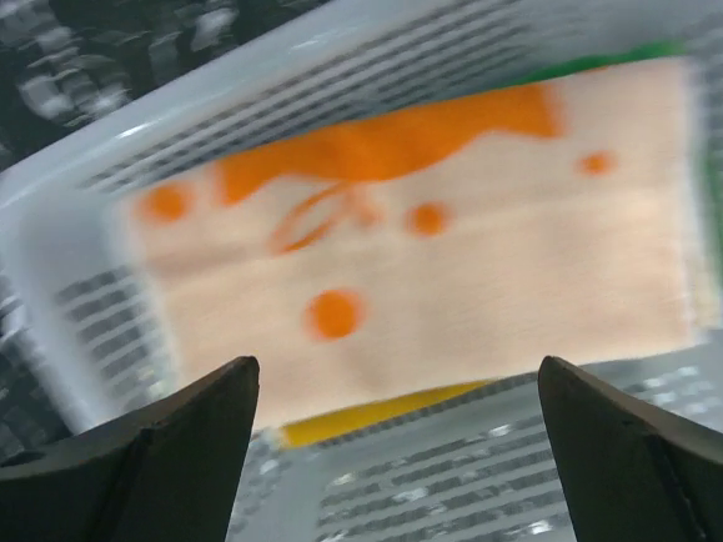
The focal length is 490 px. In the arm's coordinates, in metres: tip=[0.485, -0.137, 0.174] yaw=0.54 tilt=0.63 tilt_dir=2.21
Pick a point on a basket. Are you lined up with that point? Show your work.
Basket: at (436, 502)
Spot straight below the gripper: (413, 299)
Offset right in the image ≈ 0.012 m
Offset up in the image ≈ -0.125 m
Image right, in the arm's axes = (cos(yaw), sin(yaw)) = (cos(0.54), sin(0.54)) = (0.858, 0.514)
Image up, in the arm's axes = (-sin(yaw), cos(yaw)) = (-0.514, 0.858)
Move = offset right × image right + offset up × image up = 0.012 × (0.858, 0.514) + (-0.125) × (-0.514, 0.858) = (0.075, -0.101) m
New position = tip + move = (0.485, -0.137) + (0.075, -0.101) = (0.560, -0.238) m
Distance to move = √(0.075² + (-0.101)²) = 0.126 m
Lined up (within 0.02 m)? 0.126 ≥ 0.02, so no
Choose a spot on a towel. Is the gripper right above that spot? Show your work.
Towel: at (461, 240)
Spot straight below the gripper: (413, 299)
Offset right in the image ≈ 0.022 m
Offset up in the image ≈ 0.030 m
Image right, in the arm's axes = (cos(yaw), sin(yaw)) = (cos(0.54), sin(0.54)) = (0.858, 0.514)
Image up, in the arm's axes = (-sin(yaw), cos(yaw)) = (-0.514, 0.858)
Move = offset right × image right + offset up × image up = 0.022 × (0.858, 0.514) + 0.030 × (-0.514, 0.858) = (0.003, 0.037) m
New position = tip + move = (0.485, -0.137) + (0.003, 0.037) = (0.488, -0.100) m
Distance to move = √(0.003² + 0.037²) = 0.037 m
Lined up (within 0.02 m)? 0.037 ≥ 0.02, so no
